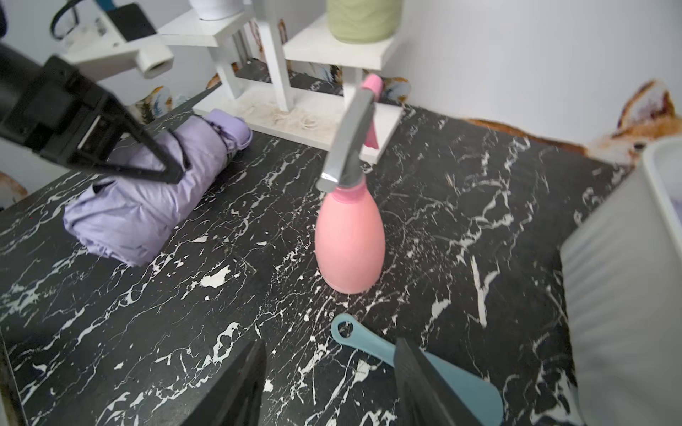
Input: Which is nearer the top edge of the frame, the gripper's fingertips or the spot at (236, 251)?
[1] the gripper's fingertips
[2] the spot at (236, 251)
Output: 2
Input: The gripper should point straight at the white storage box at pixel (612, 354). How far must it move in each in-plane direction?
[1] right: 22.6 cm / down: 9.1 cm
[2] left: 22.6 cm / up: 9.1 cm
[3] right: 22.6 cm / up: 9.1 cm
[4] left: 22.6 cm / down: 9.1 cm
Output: 1
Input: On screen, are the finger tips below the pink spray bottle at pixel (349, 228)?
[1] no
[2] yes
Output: 2
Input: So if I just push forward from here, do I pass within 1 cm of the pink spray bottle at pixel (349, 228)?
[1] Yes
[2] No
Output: 2
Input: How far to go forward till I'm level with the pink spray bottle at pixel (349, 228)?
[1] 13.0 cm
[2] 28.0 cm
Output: 1
